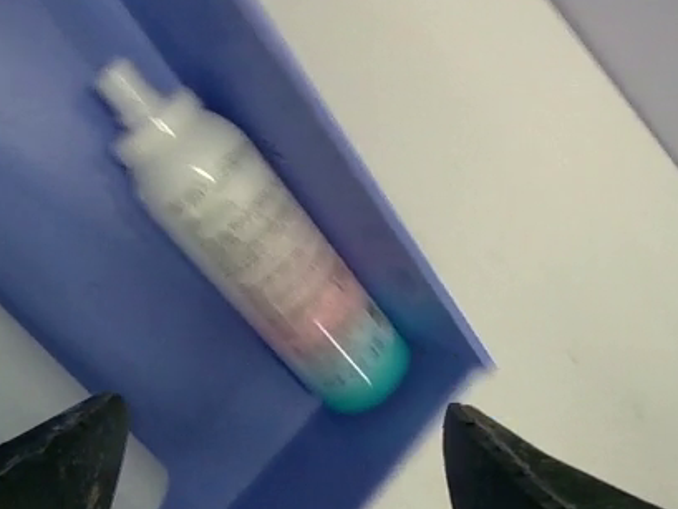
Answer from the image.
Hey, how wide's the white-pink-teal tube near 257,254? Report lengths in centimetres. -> 4.5
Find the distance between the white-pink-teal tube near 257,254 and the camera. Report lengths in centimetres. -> 24.6
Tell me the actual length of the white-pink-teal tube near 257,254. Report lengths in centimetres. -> 16.6
